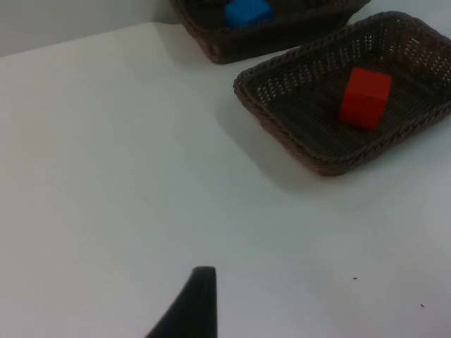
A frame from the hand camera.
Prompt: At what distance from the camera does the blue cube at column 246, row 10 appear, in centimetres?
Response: around 63.2 centimetres

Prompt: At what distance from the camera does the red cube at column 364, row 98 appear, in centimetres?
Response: around 51.1 centimetres

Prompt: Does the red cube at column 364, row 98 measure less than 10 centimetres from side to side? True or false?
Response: true

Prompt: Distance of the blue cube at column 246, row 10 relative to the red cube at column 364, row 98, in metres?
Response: around 0.234 metres

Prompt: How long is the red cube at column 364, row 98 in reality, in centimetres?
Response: around 6.8 centimetres

